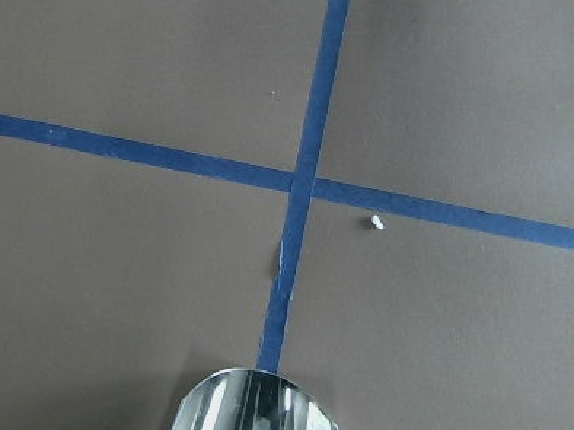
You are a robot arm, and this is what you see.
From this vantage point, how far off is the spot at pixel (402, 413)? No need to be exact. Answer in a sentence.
That's 33 centimetres.

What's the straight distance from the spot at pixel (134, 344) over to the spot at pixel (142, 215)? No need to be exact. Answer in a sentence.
It's about 6 centimetres.

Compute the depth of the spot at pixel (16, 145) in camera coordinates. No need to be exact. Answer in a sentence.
That's 31 centimetres.

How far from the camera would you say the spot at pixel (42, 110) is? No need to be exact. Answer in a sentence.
It's about 31 centimetres away.

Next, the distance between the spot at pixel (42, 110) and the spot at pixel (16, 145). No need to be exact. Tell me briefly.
Just about 2 centimetres.

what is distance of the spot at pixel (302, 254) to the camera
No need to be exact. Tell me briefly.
32 centimetres from the camera.

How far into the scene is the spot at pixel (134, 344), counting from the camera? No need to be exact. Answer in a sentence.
The spot at pixel (134, 344) sits about 31 centimetres away.

